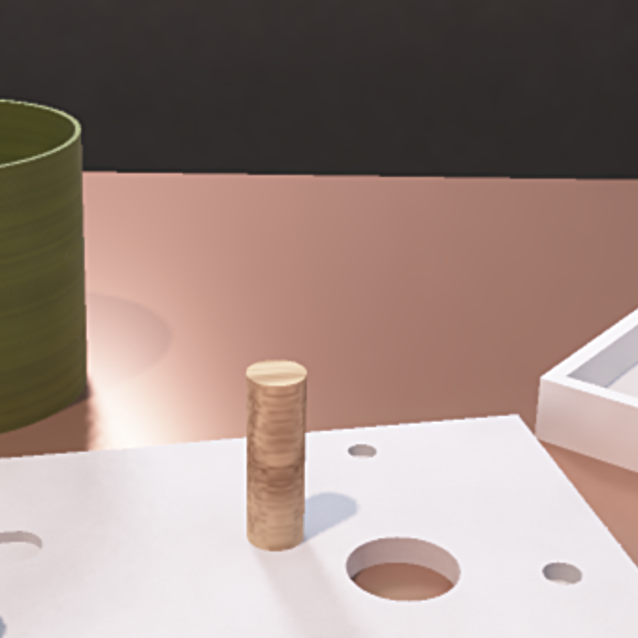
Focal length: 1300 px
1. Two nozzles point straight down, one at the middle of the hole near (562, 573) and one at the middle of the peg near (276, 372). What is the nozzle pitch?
about 2.9in
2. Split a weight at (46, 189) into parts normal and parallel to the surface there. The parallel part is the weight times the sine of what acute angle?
about 89°
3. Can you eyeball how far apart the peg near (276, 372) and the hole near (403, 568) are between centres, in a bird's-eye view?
about 1.4in
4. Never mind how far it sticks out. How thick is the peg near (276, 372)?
about 0.6in
